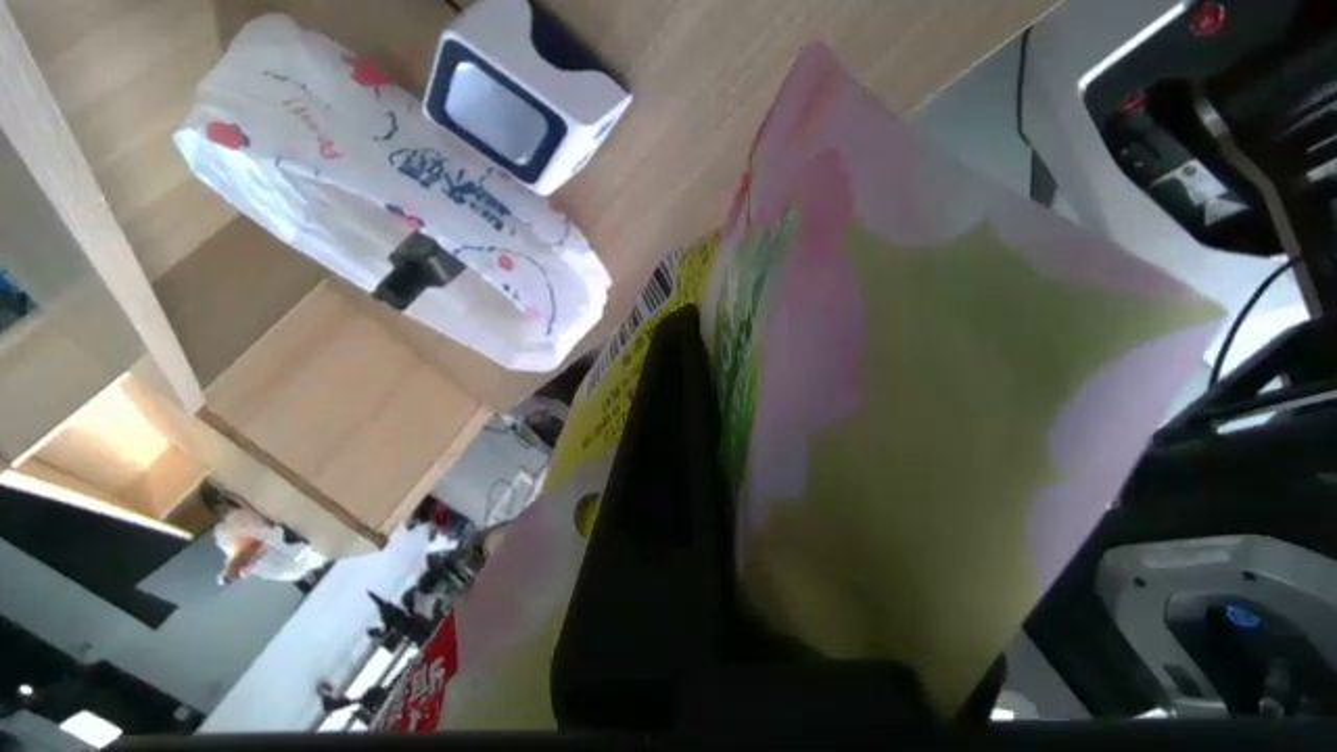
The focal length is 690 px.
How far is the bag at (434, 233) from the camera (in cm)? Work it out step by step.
True size ~ 33.9 cm
Edges: (216, 67), (576, 342)
Size in the image = sqrt((576 - 216)**2 + (342 - 67)**2) = 453 px
Depth = focal length * true size / size in the image = 690 * 33.9 / 453 = 51.6 cm
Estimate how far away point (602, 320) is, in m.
0.66
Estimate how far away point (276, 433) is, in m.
0.92
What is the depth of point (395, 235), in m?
0.65
